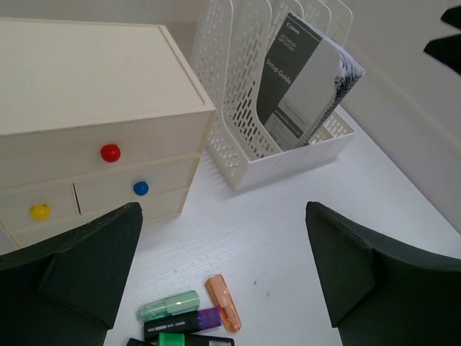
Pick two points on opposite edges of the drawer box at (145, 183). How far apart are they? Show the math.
Real span ≈ 14.7 cm
Edges: (78, 200), (194, 171)
Span in pixels = sqrt((194 - 78)^2 + (200 - 171)^2) = 120 px
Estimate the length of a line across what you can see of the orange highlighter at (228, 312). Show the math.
Real span ≈ 8.5 cm
Edges: (212, 276), (237, 332)
Span in pixels = sqrt((237 - 212)^2 + (332 - 276)^2) = 61 px
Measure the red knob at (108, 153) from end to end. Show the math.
Real span ≈ 1.9 cm
Edges: (100, 153), (120, 153)
Span in pixels = 120 - 100 = 20 px
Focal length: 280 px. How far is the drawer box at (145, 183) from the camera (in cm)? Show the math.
Distance = focal length * real span / span in pixels = 280 * 14.7 / 120 = 34.3 cm
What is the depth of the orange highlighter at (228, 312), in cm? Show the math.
Distance = focal length * real span / span in pixels = 280 * 8.5 / 61 = 39.0 cm
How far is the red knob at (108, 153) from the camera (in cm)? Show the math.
Distance = focal length * real span / span in pixels = 280 * 1.9 / 20 = 26.6 cm
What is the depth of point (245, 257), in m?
0.481
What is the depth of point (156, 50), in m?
0.343
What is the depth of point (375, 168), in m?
0.749
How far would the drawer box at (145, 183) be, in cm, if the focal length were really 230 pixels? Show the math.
Distance = focal length * real span / span in pixels = 230 * 14.7 / 120 = 28.2 cm
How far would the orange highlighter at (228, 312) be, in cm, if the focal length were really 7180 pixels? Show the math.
Distance = focal length * real span / span in pixels = 7180 * 8.5 / 61 = 1000.5 cm
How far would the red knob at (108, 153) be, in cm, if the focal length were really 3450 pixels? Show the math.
Distance = focal length * real span / span in pixels = 3450 * 1.9 / 20 = 327.8 cm
